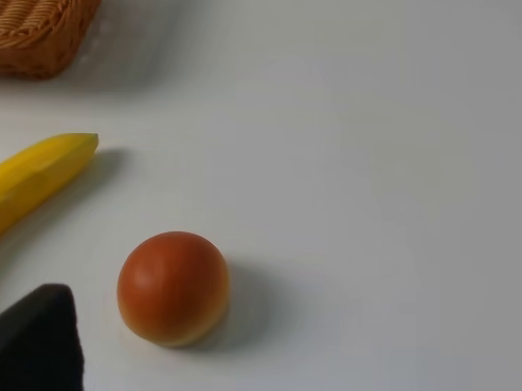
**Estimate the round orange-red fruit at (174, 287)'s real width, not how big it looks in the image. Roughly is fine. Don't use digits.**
sixty-one millimetres

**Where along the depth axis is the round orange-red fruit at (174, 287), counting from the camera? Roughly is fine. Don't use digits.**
three hundred forty-eight millimetres

